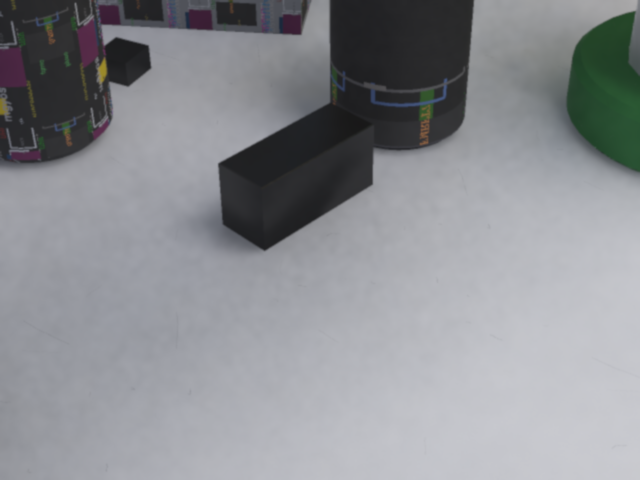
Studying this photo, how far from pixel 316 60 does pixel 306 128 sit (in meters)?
0.138

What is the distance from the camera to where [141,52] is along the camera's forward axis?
0.669 m

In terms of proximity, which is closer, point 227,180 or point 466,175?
point 227,180

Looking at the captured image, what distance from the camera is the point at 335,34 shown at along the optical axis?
23.28 inches

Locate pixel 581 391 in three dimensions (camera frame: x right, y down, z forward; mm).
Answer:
(107, 62, 473)

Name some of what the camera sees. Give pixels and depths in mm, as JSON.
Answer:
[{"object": "block", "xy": [296, 175], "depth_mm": 538}]

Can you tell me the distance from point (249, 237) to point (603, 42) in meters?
0.231

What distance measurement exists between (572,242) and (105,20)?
338 millimetres

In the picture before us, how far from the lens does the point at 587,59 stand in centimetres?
61.7

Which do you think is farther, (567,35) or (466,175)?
(567,35)

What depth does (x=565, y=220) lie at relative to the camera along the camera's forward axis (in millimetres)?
563

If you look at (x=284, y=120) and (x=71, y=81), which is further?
(x=284, y=120)

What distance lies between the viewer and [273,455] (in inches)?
17.61

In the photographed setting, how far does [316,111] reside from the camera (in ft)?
1.884

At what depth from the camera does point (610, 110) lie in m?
0.586

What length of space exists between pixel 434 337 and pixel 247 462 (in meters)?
0.104

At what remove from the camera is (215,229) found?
22.05 inches

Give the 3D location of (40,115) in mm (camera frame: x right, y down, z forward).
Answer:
(-141, -63, 583)
